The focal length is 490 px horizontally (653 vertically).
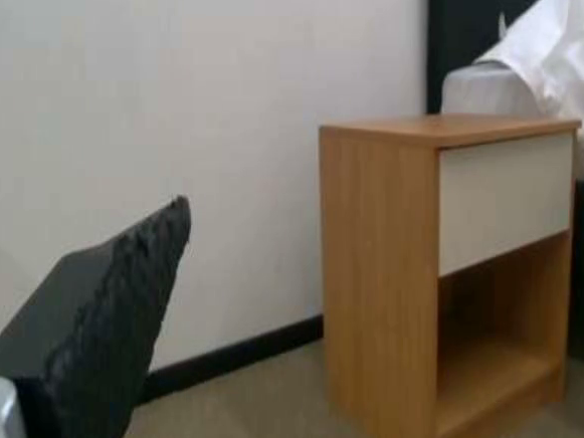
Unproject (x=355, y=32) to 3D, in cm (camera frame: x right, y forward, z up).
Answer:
(15.8, 120.8, 34.7)

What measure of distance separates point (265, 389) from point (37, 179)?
0.53 metres

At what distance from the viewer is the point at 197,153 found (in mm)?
1055

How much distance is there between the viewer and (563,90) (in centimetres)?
92.2

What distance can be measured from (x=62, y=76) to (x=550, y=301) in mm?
968

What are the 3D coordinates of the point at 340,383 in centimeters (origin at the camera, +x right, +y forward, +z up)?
(9.6, 96.4, -24.2)

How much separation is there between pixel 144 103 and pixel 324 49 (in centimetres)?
42.6

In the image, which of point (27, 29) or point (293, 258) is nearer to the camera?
point (27, 29)

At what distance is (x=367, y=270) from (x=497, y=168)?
0.25 metres

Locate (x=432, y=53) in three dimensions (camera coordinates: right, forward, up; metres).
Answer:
(0.395, 1.342, 0.348)

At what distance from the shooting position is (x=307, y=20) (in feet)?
3.74

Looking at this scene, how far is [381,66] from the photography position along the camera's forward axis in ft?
4.13

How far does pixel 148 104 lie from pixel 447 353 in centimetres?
70.5

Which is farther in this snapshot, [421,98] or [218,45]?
[421,98]

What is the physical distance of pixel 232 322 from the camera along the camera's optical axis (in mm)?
1143

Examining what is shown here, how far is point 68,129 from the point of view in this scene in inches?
36.73

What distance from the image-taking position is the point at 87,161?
95.5 centimetres

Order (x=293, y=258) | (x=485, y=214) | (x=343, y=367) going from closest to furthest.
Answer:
(x=485, y=214), (x=343, y=367), (x=293, y=258)

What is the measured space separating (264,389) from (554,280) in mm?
624

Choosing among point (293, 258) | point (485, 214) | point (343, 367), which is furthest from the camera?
point (293, 258)

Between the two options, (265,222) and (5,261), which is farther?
(265,222)

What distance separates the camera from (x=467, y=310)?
1.10 meters

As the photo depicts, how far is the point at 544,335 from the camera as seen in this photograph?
94.5 cm
